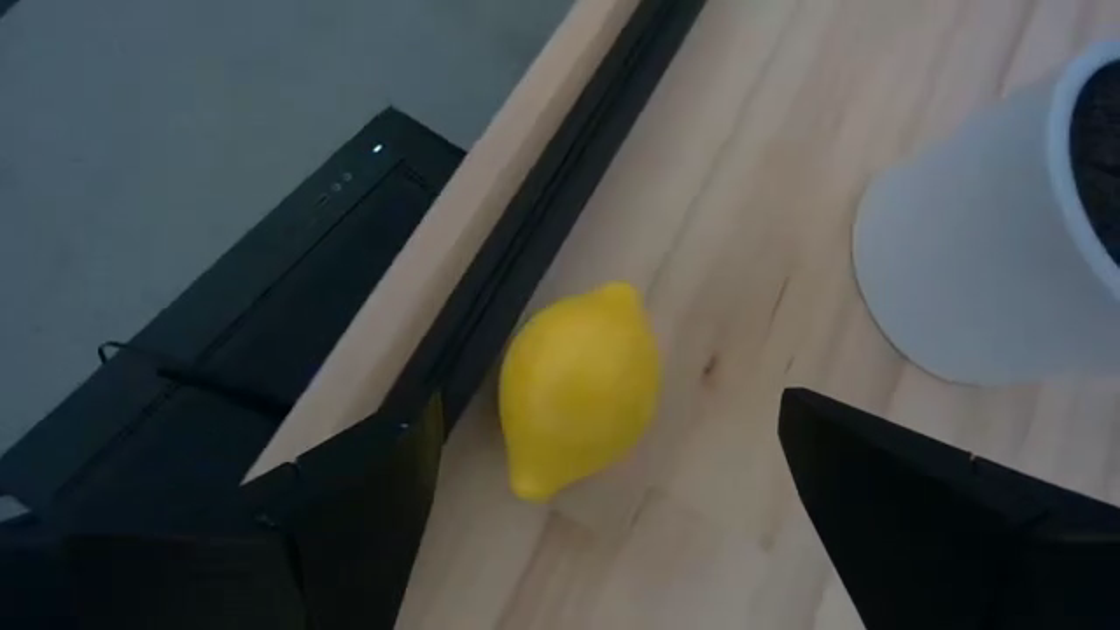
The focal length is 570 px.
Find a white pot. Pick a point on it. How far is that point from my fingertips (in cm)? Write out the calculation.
Where the fingertips would meet: pixel (616, 419), depth ≈ 11.0 cm
White pot: pixel (986, 268), depth ≈ 16.1 cm
Ahead = object depth - fingertip depth = 16.1 - 11.0 = 5.1 cm
Right of the fingertips ≈ 11.1 cm
Down from the fingertips ≈ -3.4 cm
Distance = √(ahead² + right² + down²) = √(5.1² + 11.1² + (-3.4)²) = 12.7 cm
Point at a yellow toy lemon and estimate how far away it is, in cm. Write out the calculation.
Pixel: (581, 373)
Opposite edges: (564, 300), (593, 471)
Apparent span = √((593 - 564)² + (471 - 300)²) = 173 px
Physical span ≈ 4.6 cm
Depth = focal length × physical span / apparent span = 570 × 4.6 / 173 = 15.2 cm
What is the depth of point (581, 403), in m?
0.144
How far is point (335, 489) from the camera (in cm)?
6.7
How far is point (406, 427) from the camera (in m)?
0.086
